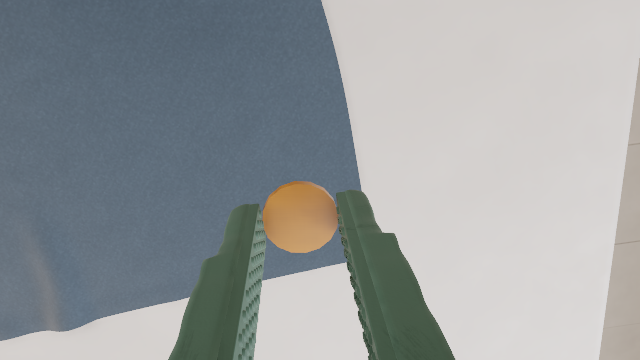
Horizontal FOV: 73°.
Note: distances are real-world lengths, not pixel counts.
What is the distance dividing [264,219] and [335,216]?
1.05 inches

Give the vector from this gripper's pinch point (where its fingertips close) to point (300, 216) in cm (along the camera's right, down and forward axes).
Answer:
(0.0, -0.1, -0.4)

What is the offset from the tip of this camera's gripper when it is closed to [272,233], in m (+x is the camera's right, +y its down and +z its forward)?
(-0.011, 0.006, -0.002)

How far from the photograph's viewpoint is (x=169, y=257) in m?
0.350

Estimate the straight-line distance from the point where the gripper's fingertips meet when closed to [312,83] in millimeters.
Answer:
164

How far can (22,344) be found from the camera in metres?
0.370

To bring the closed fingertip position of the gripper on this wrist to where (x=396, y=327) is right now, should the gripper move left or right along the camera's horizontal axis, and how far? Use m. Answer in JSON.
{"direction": "right", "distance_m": 0.023}

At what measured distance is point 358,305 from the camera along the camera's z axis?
0.367 ft

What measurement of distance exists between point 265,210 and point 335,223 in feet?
0.089

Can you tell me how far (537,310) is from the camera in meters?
0.393

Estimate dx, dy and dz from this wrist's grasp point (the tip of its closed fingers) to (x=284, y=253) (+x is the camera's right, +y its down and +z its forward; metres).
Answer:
(-0.021, 0.046, 0.188)

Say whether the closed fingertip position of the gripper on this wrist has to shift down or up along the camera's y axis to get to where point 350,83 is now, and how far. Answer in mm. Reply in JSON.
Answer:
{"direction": "up", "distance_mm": 83}

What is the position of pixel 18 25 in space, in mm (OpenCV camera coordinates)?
(-197, -101, 284)

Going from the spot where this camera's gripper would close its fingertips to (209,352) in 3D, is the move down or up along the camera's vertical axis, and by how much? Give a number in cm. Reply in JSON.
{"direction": "down", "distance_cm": 2.1}

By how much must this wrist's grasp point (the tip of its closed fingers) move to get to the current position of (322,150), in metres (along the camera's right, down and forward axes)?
(0.009, -0.036, 0.159)

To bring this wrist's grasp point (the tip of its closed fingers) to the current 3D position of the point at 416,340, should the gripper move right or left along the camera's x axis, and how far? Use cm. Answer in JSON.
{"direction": "right", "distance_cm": 2.7}

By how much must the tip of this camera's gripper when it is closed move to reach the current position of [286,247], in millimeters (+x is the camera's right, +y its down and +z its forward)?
(-5, 12, 1)

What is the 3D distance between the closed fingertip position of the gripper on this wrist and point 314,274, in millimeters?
208

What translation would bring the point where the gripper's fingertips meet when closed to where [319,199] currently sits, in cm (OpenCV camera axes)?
(0.7, -0.7, -0.5)

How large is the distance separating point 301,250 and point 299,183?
0.090 ft
